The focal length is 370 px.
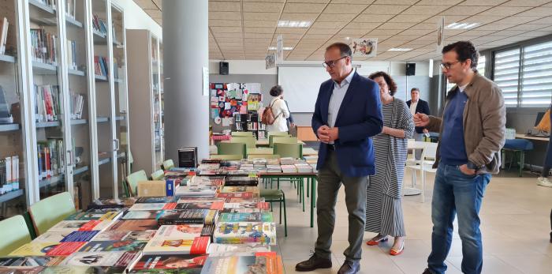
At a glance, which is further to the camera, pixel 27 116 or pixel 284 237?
pixel 284 237

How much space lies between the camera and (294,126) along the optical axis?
8.55 metres

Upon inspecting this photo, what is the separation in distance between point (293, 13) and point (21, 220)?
18.0 ft

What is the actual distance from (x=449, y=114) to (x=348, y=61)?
0.75 metres

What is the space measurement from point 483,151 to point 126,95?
13.0ft

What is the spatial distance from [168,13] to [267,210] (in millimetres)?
2887

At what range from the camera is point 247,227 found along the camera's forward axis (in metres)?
1.70

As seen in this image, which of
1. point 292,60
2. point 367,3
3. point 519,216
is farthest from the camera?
point 292,60

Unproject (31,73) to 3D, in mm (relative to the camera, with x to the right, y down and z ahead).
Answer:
(-1643, -429, 2475)

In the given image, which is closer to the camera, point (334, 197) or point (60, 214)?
point (60, 214)

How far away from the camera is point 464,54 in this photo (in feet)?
7.30

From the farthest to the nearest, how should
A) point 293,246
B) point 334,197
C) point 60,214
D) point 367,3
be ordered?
point 367,3, point 293,246, point 334,197, point 60,214

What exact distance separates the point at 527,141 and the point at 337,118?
708 cm

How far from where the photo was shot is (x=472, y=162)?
2.16m

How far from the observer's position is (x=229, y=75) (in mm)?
12781

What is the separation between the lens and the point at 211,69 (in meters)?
12.7

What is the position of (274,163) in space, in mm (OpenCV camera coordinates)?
(-21, 278, 3939)

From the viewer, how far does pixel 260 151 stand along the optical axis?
513 cm

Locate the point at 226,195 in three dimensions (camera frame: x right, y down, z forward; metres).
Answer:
(-0.32, 0.37, 2.36)

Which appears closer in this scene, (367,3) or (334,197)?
(334,197)

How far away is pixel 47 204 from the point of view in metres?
2.04

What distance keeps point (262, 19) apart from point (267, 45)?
2.94 m

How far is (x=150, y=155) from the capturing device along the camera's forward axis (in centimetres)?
519
